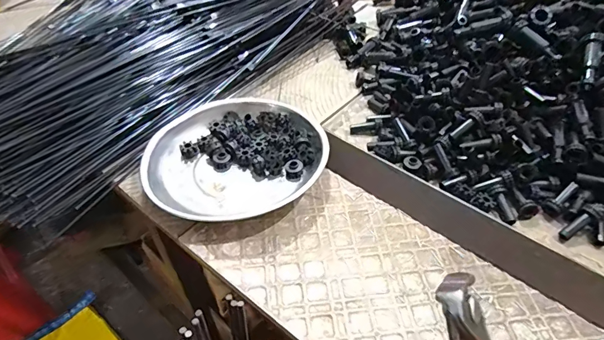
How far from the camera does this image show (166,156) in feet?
1.405

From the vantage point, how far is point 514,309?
0.317 m

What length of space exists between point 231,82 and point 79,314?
948 millimetres

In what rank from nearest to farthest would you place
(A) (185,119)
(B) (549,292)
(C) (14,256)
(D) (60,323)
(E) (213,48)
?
(B) (549,292)
(A) (185,119)
(E) (213,48)
(D) (60,323)
(C) (14,256)

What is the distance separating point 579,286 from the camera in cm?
31.5

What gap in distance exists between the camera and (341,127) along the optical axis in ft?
1.605

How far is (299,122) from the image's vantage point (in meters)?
0.455

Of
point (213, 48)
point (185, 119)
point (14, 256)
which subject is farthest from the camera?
point (14, 256)

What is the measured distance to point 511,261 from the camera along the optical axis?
1.117 ft

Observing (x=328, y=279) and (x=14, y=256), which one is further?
(x=14, y=256)

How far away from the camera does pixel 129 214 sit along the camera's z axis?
3.873 feet

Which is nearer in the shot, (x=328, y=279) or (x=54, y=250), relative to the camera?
(x=328, y=279)

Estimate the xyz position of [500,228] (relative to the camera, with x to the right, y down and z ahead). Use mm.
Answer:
(174, 51, 346)

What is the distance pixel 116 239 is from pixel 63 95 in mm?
795

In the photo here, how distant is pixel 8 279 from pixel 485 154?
1.280m

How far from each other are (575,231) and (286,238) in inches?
10.39

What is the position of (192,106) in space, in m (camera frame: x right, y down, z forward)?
(-0.133, -0.077, 0.481)

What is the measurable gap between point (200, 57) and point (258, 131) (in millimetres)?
144

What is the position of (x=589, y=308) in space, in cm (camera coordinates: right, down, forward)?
(22.5, 10.9, 31.1)

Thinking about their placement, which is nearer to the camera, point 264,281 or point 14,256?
point 264,281

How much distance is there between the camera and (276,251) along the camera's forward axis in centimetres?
35.8

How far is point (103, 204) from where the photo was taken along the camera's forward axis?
1158 mm

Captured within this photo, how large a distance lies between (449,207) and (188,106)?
320mm
